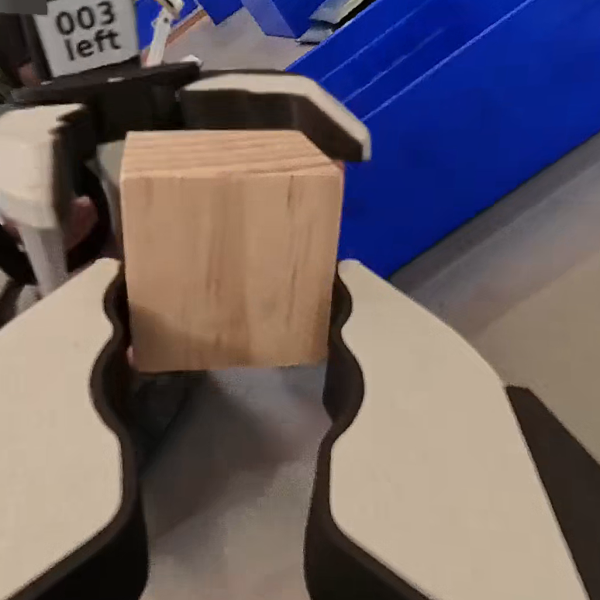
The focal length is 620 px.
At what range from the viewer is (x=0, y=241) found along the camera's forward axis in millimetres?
210

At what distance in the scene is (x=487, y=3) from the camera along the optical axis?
0.494m

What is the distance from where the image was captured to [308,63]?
53.5 cm

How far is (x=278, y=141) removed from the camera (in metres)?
0.132

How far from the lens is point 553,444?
8.7 centimetres

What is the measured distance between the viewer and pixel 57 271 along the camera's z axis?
0.548ft
